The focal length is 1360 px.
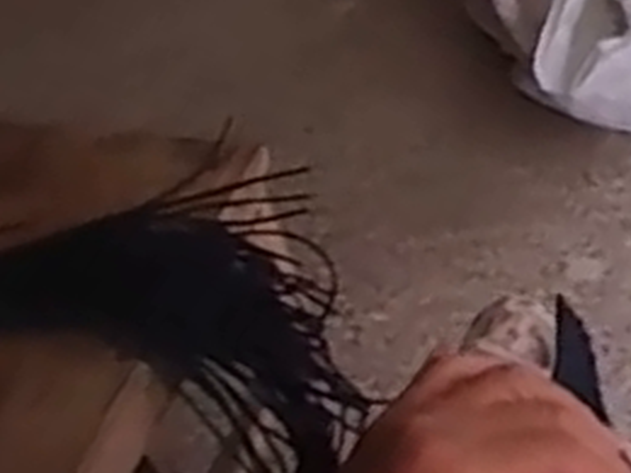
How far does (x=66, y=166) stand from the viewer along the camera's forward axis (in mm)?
848

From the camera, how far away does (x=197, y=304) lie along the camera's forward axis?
76.4 cm

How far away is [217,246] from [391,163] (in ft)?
2.054

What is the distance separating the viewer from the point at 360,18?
5.049 ft

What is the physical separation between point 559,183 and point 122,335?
68.4cm

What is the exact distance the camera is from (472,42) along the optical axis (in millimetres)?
1445

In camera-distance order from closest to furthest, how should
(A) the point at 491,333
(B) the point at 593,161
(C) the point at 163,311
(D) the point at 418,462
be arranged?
(D) the point at 418,462 → (A) the point at 491,333 → (C) the point at 163,311 → (B) the point at 593,161

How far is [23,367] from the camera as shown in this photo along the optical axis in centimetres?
75.2

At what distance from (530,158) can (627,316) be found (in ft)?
0.745

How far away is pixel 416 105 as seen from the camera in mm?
1432

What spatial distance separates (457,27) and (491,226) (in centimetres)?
26.5

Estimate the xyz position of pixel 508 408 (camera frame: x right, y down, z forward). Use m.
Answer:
(0.066, 0.059, 0.459)

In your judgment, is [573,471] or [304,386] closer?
[573,471]

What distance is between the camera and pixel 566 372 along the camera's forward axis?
0.509 m

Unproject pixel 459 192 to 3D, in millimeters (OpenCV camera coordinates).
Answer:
(144, -44, 1352)

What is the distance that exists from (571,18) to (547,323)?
0.750 meters

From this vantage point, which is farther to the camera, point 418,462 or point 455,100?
point 455,100

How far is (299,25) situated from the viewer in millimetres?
1574

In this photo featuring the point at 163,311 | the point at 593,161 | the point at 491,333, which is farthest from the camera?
the point at 593,161

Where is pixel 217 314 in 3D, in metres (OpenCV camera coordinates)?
(-0.054, 0.043, 0.767)

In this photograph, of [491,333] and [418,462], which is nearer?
[418,462]

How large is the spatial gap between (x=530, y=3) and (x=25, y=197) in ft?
2.067

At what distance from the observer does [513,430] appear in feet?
1.475
